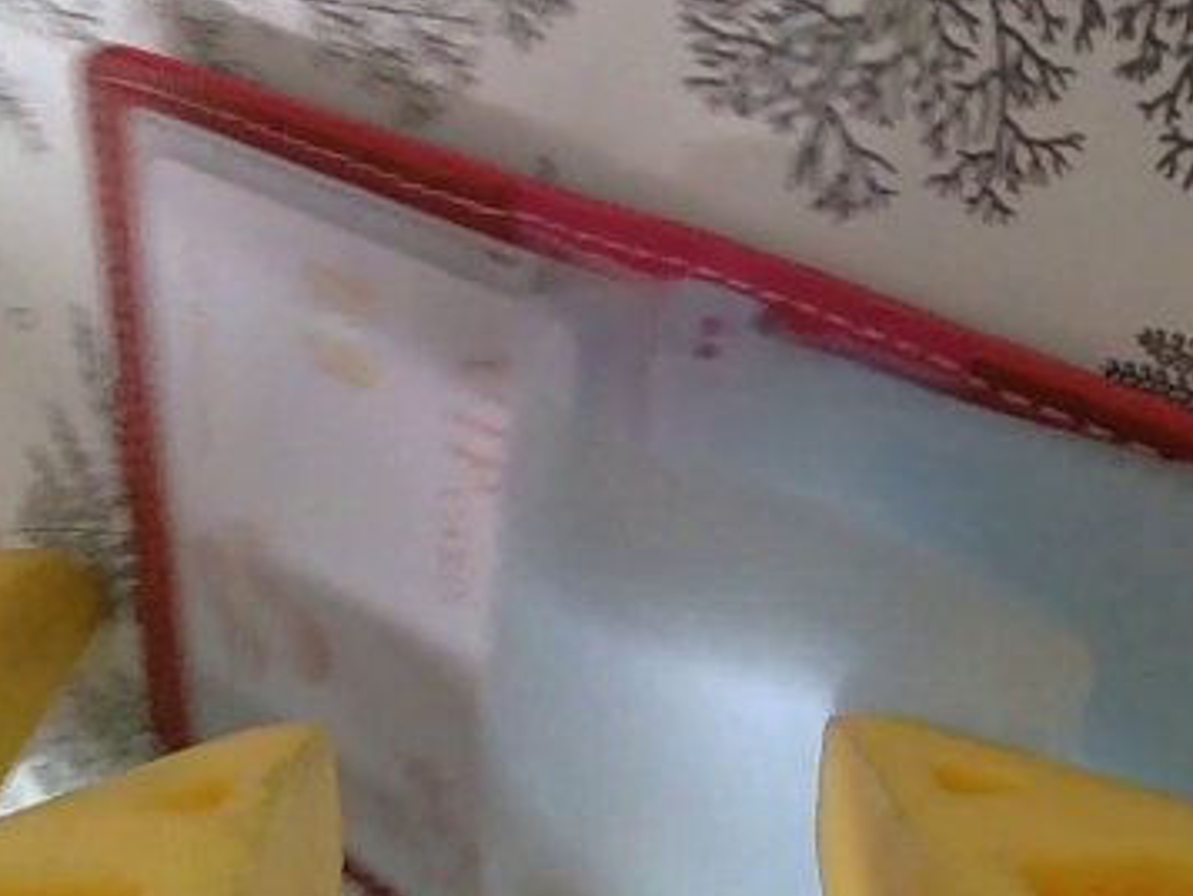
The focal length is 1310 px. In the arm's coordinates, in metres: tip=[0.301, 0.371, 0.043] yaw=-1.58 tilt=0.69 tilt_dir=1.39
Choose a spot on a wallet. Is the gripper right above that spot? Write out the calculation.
Wallet: pixel (566, 496)
Going straight down, the gripper lands at: (748, 633)
Offset right in the image ≈ -0.020 m
Offset up in the image ≈ 0.006 m
Image right, in the arm's axes = (cos(yaw), sin(yaw)) = (cos(-1.58), sin(-1.58)) = (-0.009, -1.000)
Image up, in the arm's axes = (-sin(yaw), cos(yaw)) = (1.000, -0.009)
Move = offset right × image right + offset up × image up = -0.020 × (-0.009, -1.000) + 0.006 × (1.000, -0.009) = (0.006, 0.020) m
New position = tip + move = (0.301, 0.371) + (0.006, 0.020) = (0.307, 0.391) m
Length of the move = √(0.006² + 0.020²) = 0.021 m
Lined up (within 0.02 m)? 0.021 ≥ 0.02, so no
